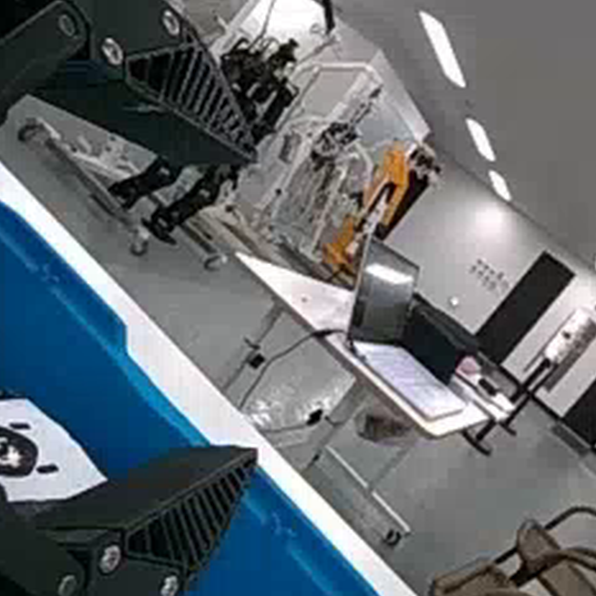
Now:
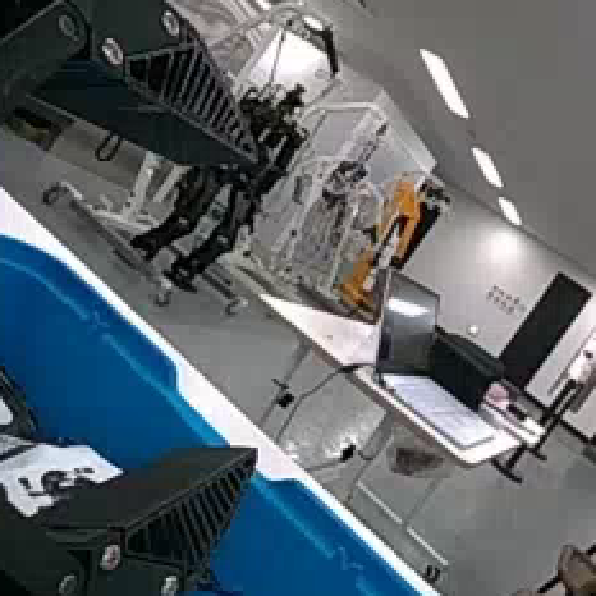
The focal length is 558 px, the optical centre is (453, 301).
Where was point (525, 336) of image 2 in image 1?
[506, 312]
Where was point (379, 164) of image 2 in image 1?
[370, 128]
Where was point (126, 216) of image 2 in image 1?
[105, 160]
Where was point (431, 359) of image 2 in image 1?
[405, 329]
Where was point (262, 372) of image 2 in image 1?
[234, 331]
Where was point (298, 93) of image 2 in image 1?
[290, 48]
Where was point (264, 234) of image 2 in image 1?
[248, 190]
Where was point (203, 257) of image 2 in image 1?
[184, 209]
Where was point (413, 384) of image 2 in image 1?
[384, 354]
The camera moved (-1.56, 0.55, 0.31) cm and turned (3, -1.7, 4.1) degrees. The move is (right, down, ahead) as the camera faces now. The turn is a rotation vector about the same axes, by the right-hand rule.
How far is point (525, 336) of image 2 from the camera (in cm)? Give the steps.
Match in image 1: (506, 312)
Lens distortion: small
Corrected for the turn = (506, 312) rotated by (-3, 1.7, -4.1) degrees = (525, 337)
Parallax in y = 337 − 336 = 1 px, too small to triangulate
Depth ≈ 794.2 cm
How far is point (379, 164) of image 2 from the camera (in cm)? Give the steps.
Match in image 1: (370, 128)
Lens distortion: small
Corrected for the turn = (370, 128) rotated by (-3, 1.7, -4.1) degrees = (377, 166)
Parallax in x = 377 − 379 = -2 px, too small to triangulate
Depth ≈ 766.4 cm
